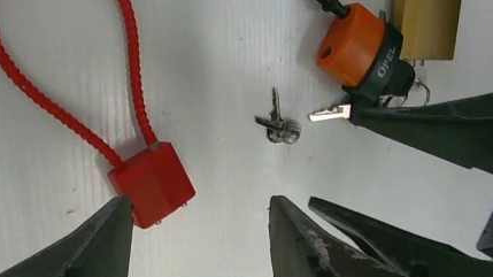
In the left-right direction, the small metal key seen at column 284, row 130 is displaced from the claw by 4.9 cm to the right.
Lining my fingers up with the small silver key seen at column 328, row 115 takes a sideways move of 8.0 cm to the right.
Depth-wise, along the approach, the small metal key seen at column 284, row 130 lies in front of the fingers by 9.6 cm.
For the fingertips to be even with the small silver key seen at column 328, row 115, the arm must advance 11.3 cm.
